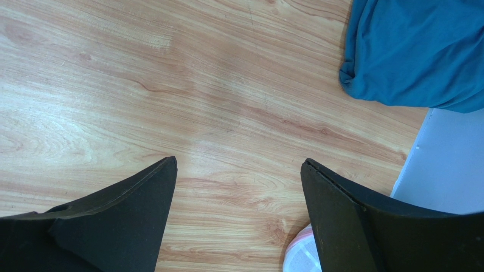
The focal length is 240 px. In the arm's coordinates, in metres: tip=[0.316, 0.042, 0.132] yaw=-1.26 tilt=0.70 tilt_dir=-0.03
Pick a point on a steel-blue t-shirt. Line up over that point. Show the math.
Steel-blue t-shirt: at (421, 51)
Going straight down, the gripper lands at: (209, 127)
Gap right in the image ≈ 0.236 m
Gap up in the image ≈ 0.080 m
Image right, in the arm's axes = (cos(yaw), sin(yaw)) = (cos(-1.26), sin(-1.26)) = (0.306, -0.952)
Image up, in the arm's axes = (-sin(yaw), cos(yaw)) = (0.952, 0.306)
Move = gap right × image right + gap up × image up = 0.236 × (0.306, -0.952) + 0.080 × (0.952, 0.306) = (0.148, -0.200) m
Goal = tip + move = (0.316, 0.042) + (0.148, -0.200) = (0.464, -0.158) m
Distance to move = √(0.148² + (-0.200)²) = 0.249 m
Lined up already (within 0.02 m)? 0.249 ≥ 0.02, so no
